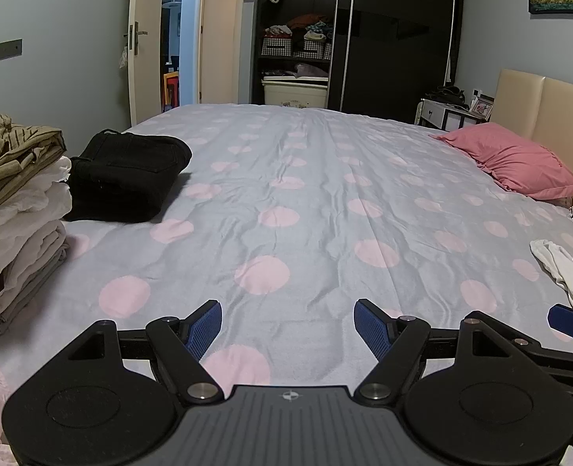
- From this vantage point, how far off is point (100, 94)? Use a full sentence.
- In this image, the depth of point (100, 94) is roughly 62 in.
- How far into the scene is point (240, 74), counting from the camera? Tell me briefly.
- The range from the camera to point (240, 74) is 88 in.
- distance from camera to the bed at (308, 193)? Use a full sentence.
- The distance from the camera to the bed at (308, 193) comes out to 24 in.
